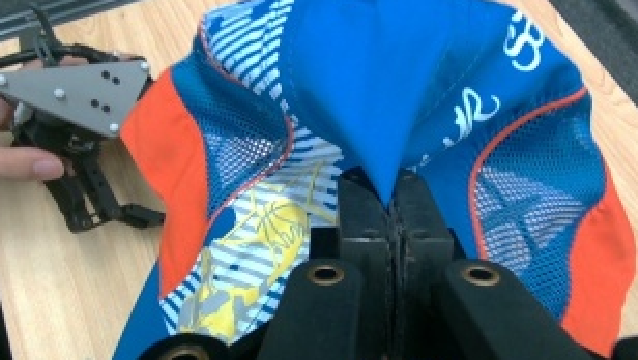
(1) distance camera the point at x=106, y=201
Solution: 0.333 m
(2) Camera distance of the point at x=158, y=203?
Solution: 0.386 m
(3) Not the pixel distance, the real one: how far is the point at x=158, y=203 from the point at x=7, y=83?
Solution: 0.160 m
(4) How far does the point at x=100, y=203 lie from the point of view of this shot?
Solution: 0.333 m
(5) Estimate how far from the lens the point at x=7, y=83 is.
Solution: 0.247 m
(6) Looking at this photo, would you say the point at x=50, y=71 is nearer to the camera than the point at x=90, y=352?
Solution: Yes
